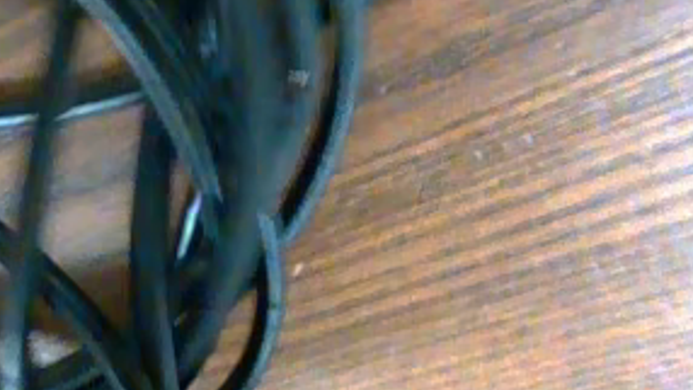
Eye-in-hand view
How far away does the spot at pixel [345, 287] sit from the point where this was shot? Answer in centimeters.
The depth is 10.0cm.

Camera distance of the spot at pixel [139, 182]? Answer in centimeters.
That's 9.2cm.

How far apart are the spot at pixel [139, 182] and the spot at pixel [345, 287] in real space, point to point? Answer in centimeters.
~2.9cm

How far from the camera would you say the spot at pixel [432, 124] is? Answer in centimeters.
The camera is 9.5cm from the spot at pixel [432, 124].

